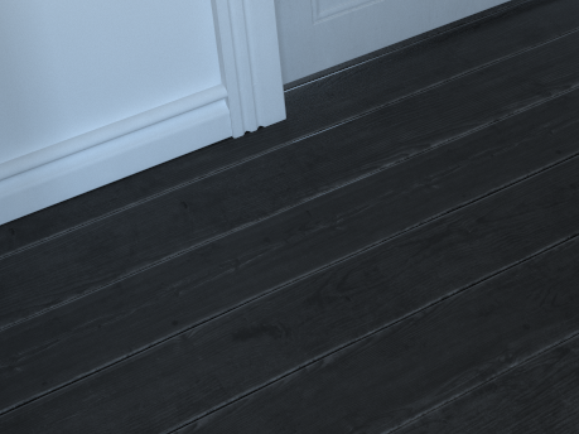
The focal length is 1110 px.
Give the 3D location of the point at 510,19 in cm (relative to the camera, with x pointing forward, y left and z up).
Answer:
(254, -51, 45)

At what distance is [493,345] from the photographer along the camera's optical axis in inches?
70.5

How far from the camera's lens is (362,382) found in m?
1.75

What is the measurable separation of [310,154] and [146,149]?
12.6 inches

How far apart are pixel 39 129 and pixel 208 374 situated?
59 centimetres

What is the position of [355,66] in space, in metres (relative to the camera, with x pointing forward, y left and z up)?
(2.44, -0.15, 0.33)

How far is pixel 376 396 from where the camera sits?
5.68 ft

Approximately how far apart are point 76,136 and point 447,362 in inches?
31.8

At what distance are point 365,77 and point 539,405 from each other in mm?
923

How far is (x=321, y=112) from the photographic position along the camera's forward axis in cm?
231

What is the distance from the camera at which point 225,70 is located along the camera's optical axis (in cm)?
217

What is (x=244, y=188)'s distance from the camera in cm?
214

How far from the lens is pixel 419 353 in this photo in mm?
1790

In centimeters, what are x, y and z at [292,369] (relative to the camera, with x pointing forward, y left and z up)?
(179, 0, -23)

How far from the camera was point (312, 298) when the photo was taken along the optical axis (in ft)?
6.23

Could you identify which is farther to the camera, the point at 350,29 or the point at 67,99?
the point at 350,29

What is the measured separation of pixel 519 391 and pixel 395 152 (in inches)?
24.1

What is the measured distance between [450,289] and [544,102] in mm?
577

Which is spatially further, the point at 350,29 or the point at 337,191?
the point at 350,29

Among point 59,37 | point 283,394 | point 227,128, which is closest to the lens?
point 283,394

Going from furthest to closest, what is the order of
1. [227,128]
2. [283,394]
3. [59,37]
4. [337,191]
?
1. [227,128]
2. [337,191]
3. [59,37]
4. [283,394]

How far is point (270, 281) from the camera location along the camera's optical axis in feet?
6.35
